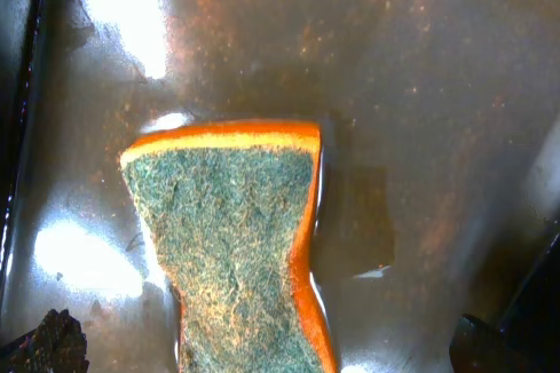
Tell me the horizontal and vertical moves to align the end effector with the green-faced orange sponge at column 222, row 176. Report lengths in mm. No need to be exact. That's 12 mm to the left and 35 mm up.
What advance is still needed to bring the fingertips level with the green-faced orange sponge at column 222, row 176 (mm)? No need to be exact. About 22 mm.
